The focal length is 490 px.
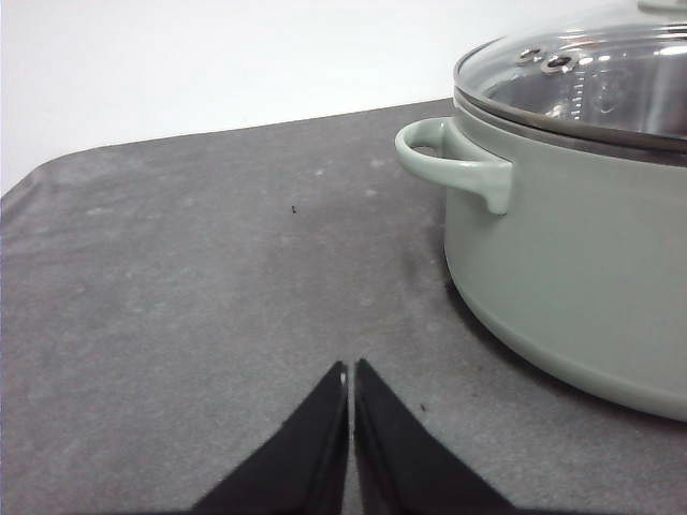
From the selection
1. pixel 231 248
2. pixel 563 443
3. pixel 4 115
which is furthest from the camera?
pixel 4 115

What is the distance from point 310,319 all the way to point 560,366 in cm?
16.2

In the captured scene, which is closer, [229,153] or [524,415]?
[524,415]

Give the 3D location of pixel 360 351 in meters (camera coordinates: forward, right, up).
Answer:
(0.301, 0.002, -0.059)

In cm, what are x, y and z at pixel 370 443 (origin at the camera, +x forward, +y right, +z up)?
(8.8, 0.2, -3.4)

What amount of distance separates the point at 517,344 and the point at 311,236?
0.223 meters

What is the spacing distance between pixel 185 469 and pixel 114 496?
1.34 inches

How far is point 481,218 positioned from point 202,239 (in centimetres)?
28.8

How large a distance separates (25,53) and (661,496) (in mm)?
802

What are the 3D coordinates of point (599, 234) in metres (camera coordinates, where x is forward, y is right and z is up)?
(0.191, 0.094, 0.009)

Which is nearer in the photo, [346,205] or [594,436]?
[594,436]

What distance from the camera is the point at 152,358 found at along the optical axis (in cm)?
31.6

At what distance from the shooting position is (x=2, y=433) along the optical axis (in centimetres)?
27.5

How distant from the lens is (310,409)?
9.9 cm

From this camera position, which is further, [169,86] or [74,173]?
[169,86]

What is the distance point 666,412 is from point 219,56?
653 millimetres

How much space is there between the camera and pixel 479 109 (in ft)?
0.743

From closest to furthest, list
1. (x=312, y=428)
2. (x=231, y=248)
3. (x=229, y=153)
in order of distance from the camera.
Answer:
1. (x=312, y=428)
2. (x=231, y=248)
3. (x=229, y=153)

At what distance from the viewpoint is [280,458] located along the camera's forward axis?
81 millimetres

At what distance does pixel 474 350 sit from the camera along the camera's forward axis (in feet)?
0.957

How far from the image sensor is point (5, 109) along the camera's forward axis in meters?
0.671

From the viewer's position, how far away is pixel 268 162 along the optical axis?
23.36 inches

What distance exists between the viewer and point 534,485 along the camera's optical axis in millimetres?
218
